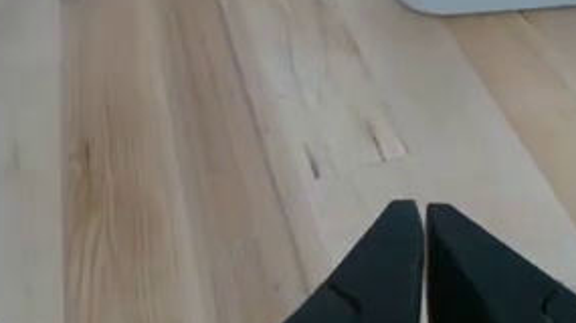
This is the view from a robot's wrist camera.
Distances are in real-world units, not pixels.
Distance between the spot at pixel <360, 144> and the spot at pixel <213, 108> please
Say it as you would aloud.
seven centimetres
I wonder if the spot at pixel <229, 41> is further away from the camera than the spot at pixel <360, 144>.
yes
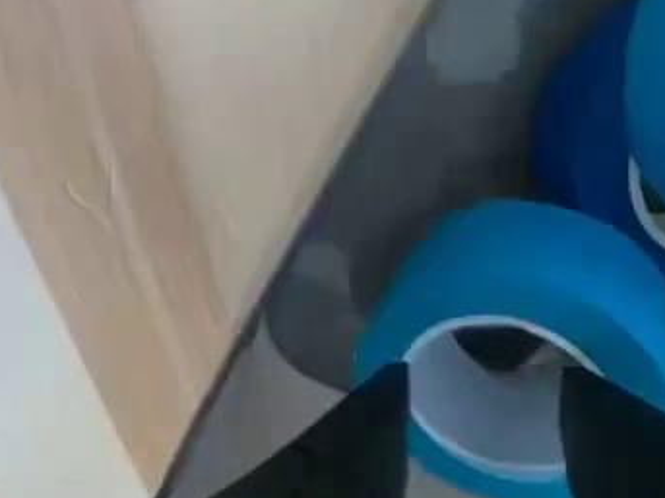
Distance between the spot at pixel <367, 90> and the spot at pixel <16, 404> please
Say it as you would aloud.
eleven centimetres
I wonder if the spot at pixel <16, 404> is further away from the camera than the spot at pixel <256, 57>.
yes
